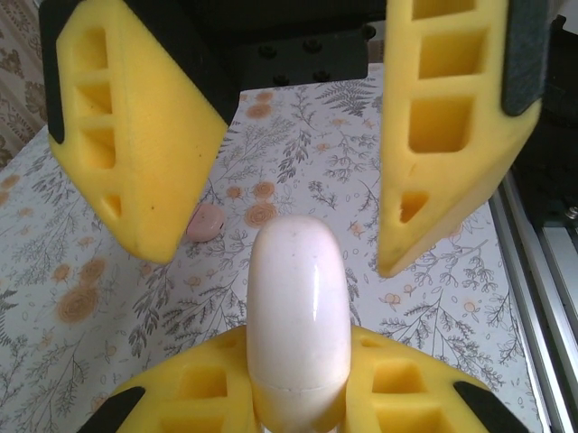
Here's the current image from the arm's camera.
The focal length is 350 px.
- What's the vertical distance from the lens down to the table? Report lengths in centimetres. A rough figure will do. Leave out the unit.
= 31
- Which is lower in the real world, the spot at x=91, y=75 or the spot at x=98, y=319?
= spot at x=98, y=319
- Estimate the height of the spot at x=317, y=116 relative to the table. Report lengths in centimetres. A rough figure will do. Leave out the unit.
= 0
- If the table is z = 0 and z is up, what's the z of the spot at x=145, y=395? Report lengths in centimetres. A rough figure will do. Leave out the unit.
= 25
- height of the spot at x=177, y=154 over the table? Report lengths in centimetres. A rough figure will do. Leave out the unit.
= 25
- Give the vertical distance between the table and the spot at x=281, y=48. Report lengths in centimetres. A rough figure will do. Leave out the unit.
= 26
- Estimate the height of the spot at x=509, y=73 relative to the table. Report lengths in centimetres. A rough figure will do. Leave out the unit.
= 28
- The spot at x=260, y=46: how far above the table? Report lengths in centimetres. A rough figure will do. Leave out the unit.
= 26
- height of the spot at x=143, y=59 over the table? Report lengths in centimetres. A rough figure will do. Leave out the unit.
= 28
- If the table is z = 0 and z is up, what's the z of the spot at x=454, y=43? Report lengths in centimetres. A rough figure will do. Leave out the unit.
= 28
